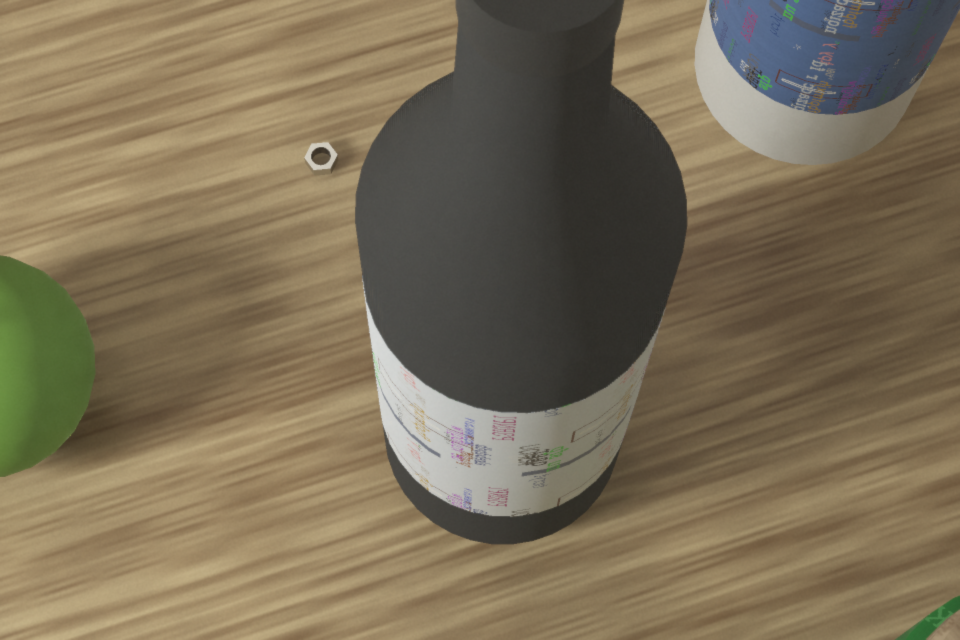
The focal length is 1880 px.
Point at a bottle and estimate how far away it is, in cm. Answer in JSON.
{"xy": [516, 269], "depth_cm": 39.4}
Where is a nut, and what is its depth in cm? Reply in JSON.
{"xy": [317, 150], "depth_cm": 63.3}
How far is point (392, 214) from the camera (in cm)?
40.9
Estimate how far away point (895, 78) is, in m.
0.58
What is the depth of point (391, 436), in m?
0.55
